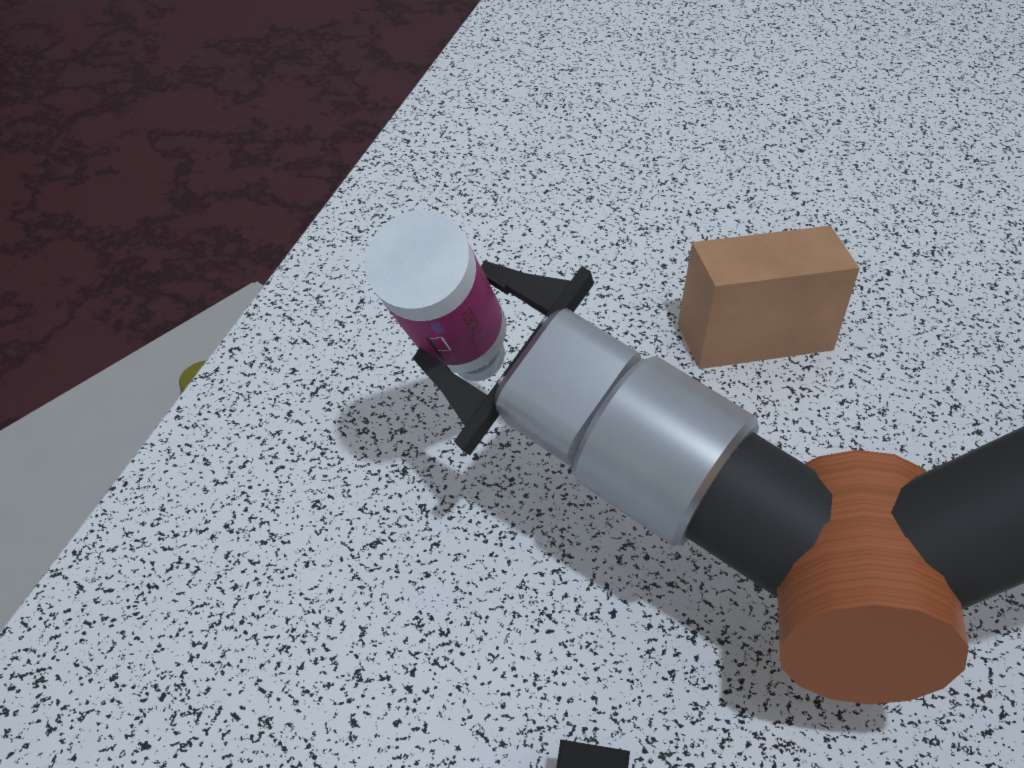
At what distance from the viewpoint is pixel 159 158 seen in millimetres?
2450

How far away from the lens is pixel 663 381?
47.6 centimetres

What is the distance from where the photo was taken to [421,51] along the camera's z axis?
281.1cm

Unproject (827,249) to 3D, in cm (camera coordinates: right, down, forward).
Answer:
(18.3, -7.8, 63.8)

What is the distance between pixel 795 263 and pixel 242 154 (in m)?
2.041

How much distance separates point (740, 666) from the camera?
1.699 feet

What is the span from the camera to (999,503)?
0.424 metres

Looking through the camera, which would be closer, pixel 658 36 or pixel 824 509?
pixel 824 509

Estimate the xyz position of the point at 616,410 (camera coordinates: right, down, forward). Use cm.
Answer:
(4.4, 1.1, 46.9)

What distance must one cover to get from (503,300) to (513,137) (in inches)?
7.39

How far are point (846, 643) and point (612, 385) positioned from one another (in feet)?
0.470

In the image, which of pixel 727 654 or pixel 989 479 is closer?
pixel 989 479

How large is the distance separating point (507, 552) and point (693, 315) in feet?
0.631

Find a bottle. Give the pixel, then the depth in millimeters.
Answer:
[438,292], 467 millimeters

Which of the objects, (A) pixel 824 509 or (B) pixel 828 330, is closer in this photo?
(A) pixel 824 509

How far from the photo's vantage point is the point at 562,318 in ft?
1.634

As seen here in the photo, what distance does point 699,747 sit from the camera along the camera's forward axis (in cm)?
48.9

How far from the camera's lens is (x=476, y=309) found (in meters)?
0.497
